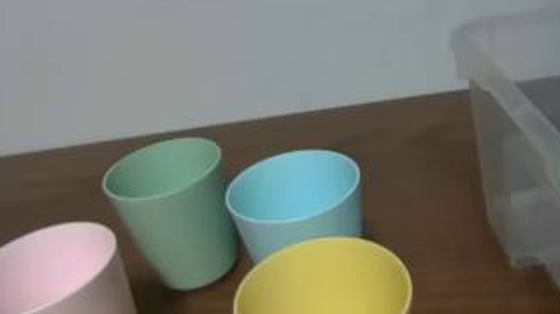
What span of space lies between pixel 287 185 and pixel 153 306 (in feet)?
0.413

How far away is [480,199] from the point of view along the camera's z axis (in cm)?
41.4

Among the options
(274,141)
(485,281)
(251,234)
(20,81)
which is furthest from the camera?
(20,81)

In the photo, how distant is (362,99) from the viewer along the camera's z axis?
1.963 feet

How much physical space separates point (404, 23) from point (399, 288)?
1.216 feet

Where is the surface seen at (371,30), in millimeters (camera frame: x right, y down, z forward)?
(91, -123, 562)

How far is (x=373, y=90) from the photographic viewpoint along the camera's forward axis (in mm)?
591

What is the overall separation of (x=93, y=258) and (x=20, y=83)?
1.204ft

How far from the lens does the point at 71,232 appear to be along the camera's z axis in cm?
33.4

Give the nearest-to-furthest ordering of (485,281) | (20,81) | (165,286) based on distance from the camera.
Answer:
(485,281) → (165,286) → (20,81)

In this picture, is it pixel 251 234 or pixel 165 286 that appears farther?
pixel 165 286

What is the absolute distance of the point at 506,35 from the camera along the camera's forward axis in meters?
0.344

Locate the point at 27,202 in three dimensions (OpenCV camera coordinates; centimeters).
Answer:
(-23.1, 4.4, 56.2)

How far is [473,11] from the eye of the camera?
1.773ft

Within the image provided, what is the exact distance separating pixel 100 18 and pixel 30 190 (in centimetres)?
17.9

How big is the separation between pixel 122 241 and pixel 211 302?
0.401ft

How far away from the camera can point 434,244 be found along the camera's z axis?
38.0cm

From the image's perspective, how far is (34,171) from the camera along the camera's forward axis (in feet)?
2.050

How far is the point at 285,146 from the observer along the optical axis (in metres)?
0.556

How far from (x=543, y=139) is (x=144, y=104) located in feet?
1.575

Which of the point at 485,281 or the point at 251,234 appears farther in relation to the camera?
the point at 485,281

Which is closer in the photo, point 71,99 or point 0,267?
point 0,267

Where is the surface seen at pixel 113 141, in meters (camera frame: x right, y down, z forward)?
(-0.178, -0.016, 0.654)
